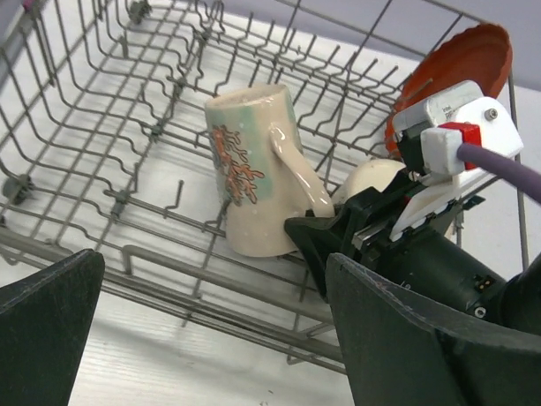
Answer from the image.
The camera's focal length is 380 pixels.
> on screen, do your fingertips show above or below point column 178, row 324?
In the frame, the fingertips are above point column 178, row 324.
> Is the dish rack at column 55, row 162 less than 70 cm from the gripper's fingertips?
yes
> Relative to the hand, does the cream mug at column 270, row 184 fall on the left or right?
Right, I think.
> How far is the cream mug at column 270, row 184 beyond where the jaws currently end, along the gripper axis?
Around 0.144 m to go.
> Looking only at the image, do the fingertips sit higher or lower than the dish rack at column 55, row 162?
In the image, the fingertips appear lower than the dish rack at column 55, row 162.
